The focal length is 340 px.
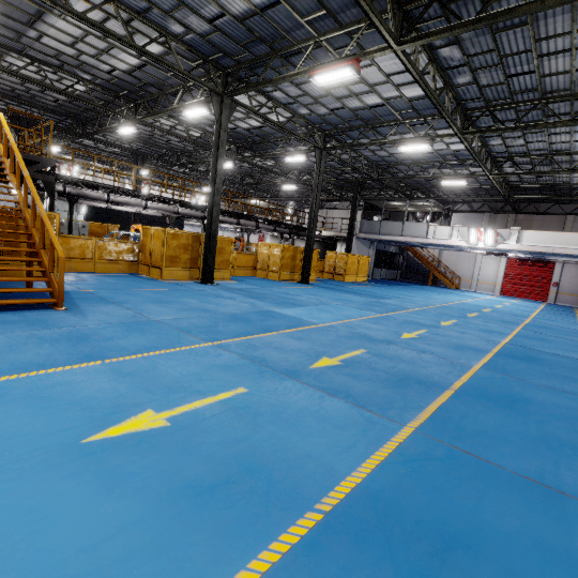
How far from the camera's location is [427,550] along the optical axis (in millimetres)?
2420

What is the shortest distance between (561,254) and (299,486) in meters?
26.8

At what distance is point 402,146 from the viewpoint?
680 inches

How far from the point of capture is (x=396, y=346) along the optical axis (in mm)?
8297

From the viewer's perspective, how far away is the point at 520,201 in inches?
1321

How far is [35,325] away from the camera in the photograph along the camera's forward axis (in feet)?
20.7

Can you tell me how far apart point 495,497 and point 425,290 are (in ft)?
89.1

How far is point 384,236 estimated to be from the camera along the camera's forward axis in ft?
97.5

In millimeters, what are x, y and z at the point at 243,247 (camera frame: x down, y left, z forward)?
(-3009, 3363, 25171)

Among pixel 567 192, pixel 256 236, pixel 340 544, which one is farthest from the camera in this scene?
pixel 256 236

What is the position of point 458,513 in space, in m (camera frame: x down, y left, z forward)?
(1.86, -1.40, 2.84)

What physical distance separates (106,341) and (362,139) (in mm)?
19988

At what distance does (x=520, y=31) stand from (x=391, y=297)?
12452 mm

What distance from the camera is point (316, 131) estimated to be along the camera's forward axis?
19.9 m

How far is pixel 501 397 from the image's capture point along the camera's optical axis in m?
5.70

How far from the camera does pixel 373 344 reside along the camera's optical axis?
26.9 feet

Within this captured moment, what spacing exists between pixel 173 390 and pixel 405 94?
52.0 ft

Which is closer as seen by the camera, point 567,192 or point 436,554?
point 436,554

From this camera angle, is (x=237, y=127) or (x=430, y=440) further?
(x=237, y=127)

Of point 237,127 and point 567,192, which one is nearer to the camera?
point 237,127

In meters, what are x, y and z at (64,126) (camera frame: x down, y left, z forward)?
(-12.38, 17.16, 26.01)

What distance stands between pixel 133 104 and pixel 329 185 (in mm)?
21680

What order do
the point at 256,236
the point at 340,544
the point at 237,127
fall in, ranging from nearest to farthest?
the point at 340,544 < the point at 237,127 < the point at 256,236
